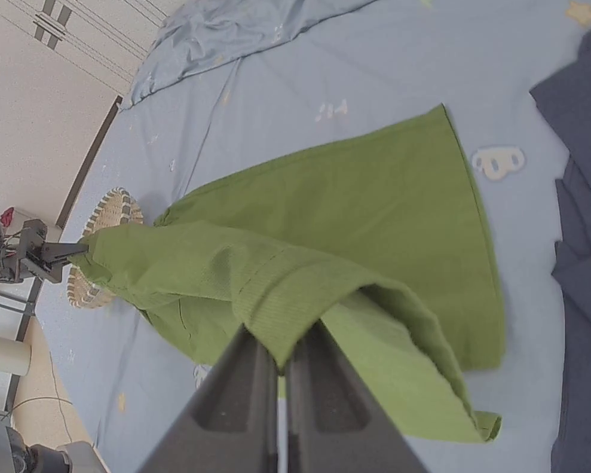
the spot at pixel x=78, y=284 distance to camera (centimetres) ... 60.7
the spot at pixel x=440, y=188 distance to camera (centimetres) ... 28.0
the spot at pixel x=223, y=67 distance to camera (centimetres) ... 66.1
the spot at pixel x=369, y=16 distance to camera (centimetres) ... 40.7
the spot at pixel x=195, y=350 distance to camera (centimetres) ... 40.1
the spot at pixel x=142, y=109 distance to camera (centimetres) ... 97.9
measured depth of the spot at pixel x=260, y=211 (centimetres) ... 41.2
